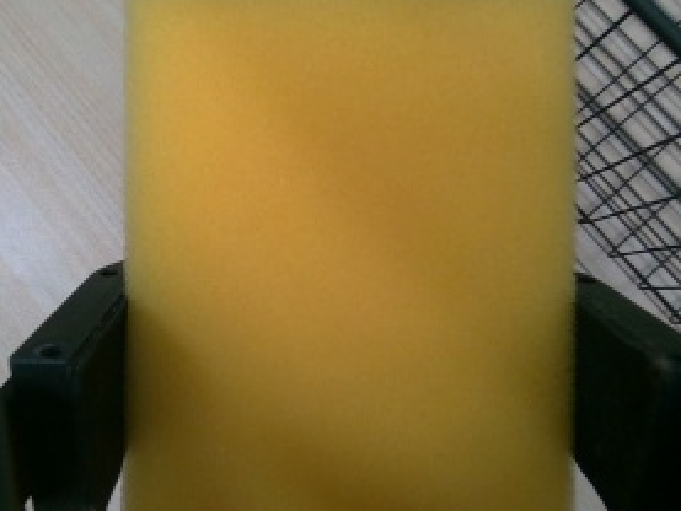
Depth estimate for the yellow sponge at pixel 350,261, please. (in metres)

Approximately 0.075 m.

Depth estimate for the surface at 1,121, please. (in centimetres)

Approximately 16.7 cm.

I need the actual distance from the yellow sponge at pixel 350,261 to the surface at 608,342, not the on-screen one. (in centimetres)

Approximately 3.7 cm.

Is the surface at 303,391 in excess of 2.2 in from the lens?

Yes.

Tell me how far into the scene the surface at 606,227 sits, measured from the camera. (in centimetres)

Approximately 17.9 cm.

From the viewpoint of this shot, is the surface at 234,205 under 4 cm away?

No.

